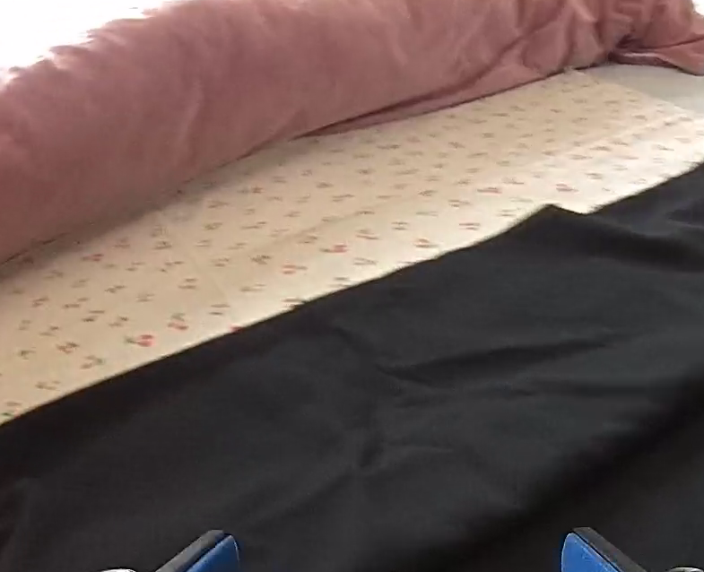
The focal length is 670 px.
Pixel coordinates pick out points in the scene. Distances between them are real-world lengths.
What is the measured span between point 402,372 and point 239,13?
0.41 metres

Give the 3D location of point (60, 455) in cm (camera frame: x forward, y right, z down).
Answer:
(32.5, -15.8, 8.6)

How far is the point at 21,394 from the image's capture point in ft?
1.28

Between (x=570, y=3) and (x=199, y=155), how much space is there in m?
0.53

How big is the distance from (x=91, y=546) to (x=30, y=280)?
12.39 inches

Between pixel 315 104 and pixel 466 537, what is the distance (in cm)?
48.8

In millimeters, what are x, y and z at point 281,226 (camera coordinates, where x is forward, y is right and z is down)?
(525, -56, -47)

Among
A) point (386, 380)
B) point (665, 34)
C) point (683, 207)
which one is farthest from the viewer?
point (665, 34)

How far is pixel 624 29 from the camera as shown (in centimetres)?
83.5

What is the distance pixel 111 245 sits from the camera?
1.774ft

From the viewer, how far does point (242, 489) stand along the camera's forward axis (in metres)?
0.29

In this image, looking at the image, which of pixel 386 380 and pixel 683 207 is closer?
pixel 386 380

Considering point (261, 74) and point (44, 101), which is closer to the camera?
point (44, 101)

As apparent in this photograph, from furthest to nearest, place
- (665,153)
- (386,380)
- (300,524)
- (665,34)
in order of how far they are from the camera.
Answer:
(665,34) → (665,153) → (386,380) → (300,524)

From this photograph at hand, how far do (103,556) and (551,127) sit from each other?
585 millimetres

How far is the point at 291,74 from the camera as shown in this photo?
614 mm

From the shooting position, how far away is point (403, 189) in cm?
55.8

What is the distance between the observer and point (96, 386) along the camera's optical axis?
0.37 metres

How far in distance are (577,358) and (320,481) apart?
15.4 centimetres

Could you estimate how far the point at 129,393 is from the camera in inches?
14.38

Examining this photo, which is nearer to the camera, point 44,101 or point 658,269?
point 658,269

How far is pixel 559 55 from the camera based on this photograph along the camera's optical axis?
0.80m

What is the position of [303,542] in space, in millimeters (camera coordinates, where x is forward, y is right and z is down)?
(253, -21, 102)
